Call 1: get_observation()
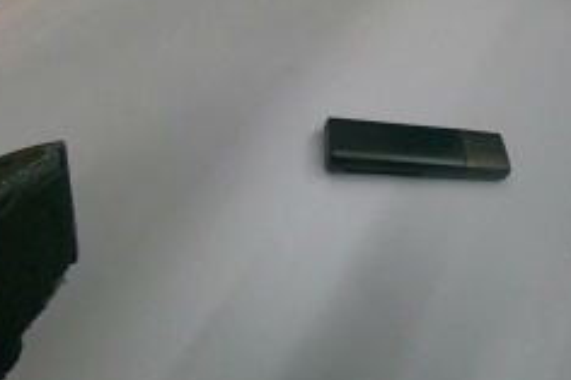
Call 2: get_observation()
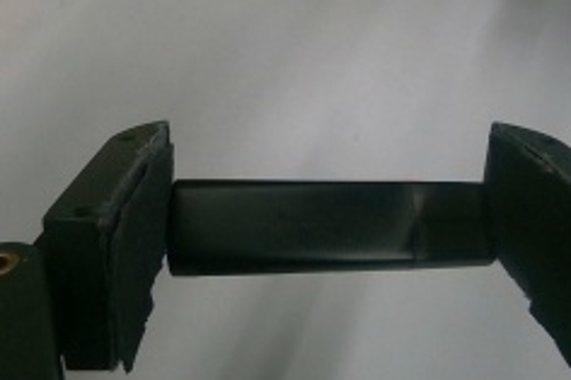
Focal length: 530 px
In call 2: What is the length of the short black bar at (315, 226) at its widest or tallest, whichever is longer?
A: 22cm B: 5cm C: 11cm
B
